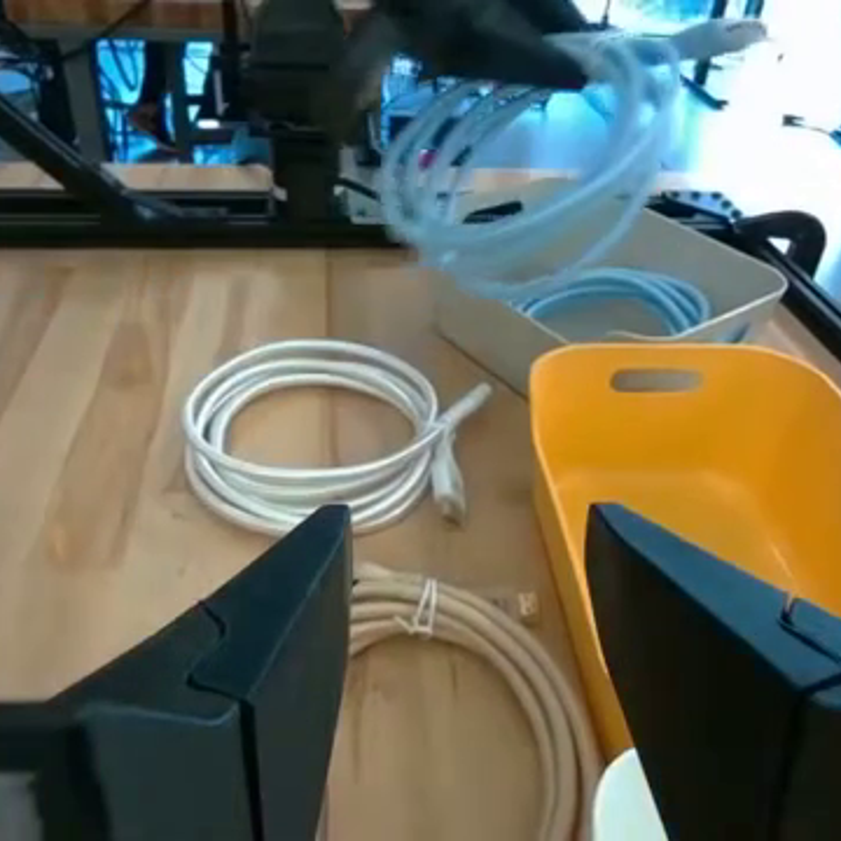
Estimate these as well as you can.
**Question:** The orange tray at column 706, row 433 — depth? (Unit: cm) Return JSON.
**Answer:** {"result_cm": 39.6}

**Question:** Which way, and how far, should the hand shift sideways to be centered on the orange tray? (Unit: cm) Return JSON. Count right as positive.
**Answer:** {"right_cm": 14.0}

